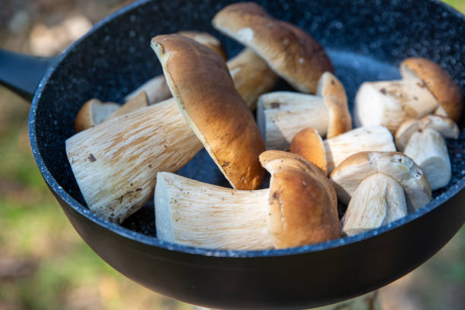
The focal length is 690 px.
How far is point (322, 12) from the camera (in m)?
0.56
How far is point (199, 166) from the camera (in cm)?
47.6
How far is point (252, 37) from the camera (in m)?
0.45
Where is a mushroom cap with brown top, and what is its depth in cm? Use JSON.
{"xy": [212, 107], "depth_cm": 37.4}
